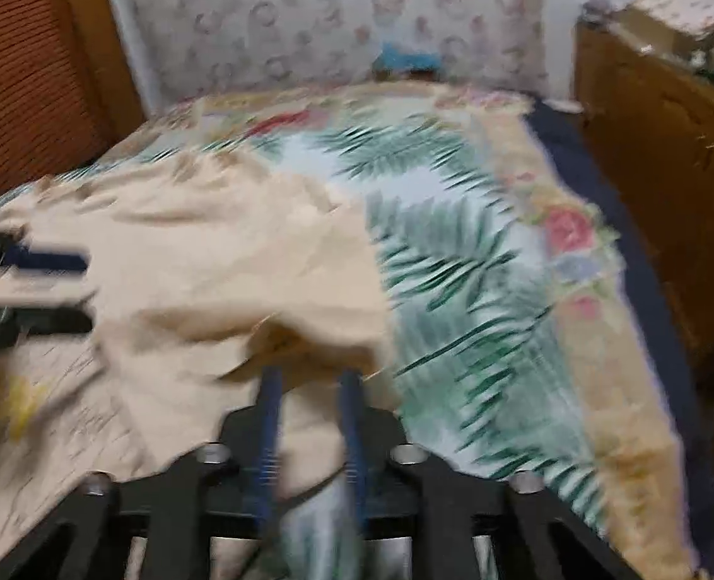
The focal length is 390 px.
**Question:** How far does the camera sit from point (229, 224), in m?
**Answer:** About 0.268 m

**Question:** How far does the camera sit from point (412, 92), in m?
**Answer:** About 1.213 m

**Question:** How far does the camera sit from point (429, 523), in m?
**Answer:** About 0.063 m

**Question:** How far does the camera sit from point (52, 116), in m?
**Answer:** About 0.891 m

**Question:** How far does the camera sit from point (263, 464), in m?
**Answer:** About 0.082 m

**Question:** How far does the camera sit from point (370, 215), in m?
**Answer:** About 0.266 m

